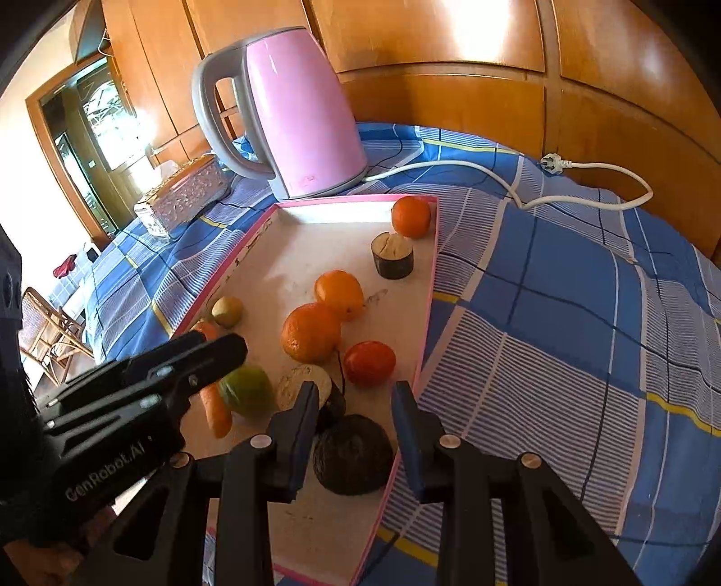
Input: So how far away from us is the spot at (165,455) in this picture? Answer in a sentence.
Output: From where the picture was taken, the spot at (165,455) is about 6.1 centimetres away.
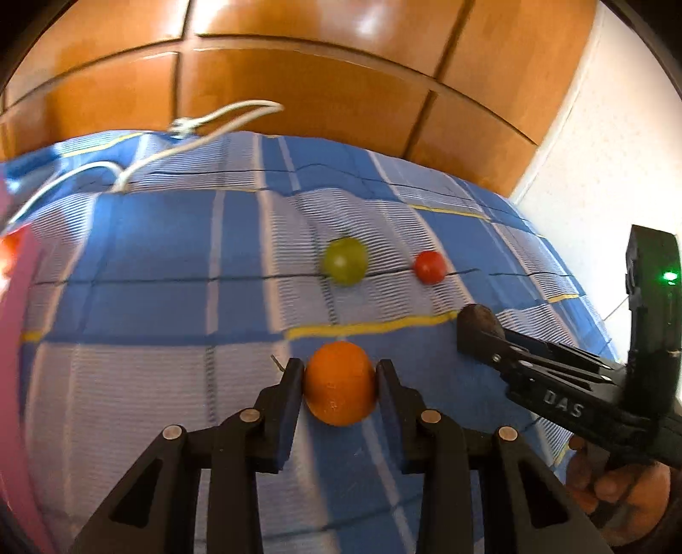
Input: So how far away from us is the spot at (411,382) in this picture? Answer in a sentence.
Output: From where the picture was taken, the spot at (411,382) is about 15.0 centimetres away.
